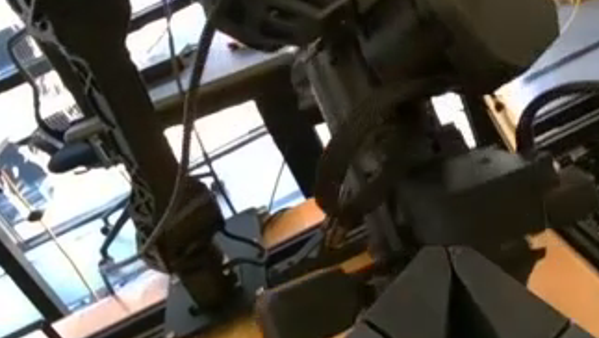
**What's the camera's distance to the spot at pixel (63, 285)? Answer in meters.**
2.466 meters

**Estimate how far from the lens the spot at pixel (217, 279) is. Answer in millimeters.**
695 millimeters

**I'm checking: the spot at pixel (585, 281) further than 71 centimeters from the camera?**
No

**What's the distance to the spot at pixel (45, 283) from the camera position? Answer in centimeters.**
236.2 centimeters

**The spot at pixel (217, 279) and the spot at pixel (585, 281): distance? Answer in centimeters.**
39.3 centimeters

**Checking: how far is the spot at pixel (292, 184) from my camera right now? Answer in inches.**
43.9 inches

